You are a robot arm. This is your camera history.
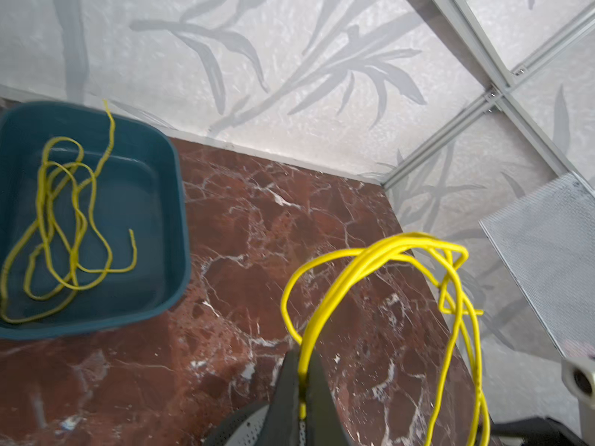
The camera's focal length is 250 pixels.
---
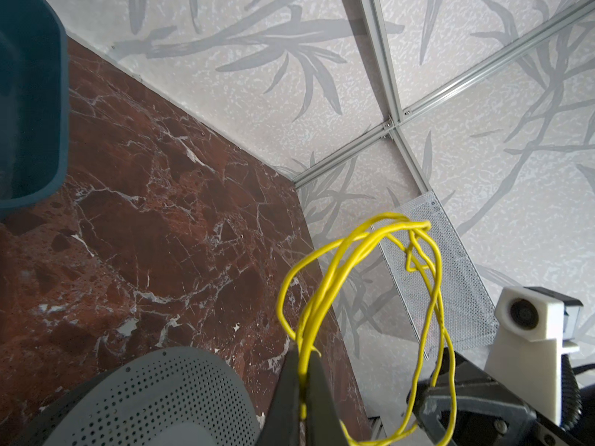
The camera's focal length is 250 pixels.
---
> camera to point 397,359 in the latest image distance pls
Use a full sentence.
As far as I can tell, point 397,359 in the latest image is 70.1 centimeters from the camera.
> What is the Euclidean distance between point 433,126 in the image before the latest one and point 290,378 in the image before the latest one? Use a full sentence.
The vector from point 433,126 in the image before the latest one to point 290,378 in the image before the latest one has a length of 80.5 centimeters.
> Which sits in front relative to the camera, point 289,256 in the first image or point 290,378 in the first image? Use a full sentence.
Point 289,256 in the first image and point 290,378 in the first image differ in depth, and the closer of them is point 290,378 in the first image.
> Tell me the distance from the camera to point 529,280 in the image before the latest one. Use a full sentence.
The distance from the camera to point 529,280 in the image before the latest one is 57.6 centimeters.
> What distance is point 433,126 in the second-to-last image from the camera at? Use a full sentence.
Point 433,126 in the second-to-last image has a depth from the camera of 70.9 centimeters.
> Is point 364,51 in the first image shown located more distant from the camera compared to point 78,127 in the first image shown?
yes
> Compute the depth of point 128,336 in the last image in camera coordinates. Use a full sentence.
The z-distance from the camera to point 128,336 in the last image is 26.3 centimeters.
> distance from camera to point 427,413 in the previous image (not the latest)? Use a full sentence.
Point 427,413 in the previous image (not the latest) lies at roughly 46.8 centimeters from the camera.
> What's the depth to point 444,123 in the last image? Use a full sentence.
The depth at point 444,123 in the last image is 73.7 centimeters.
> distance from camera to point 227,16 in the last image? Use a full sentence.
Seen from the camera, point 227,16 in the last image lies at a depth of 42.2 centimeters.
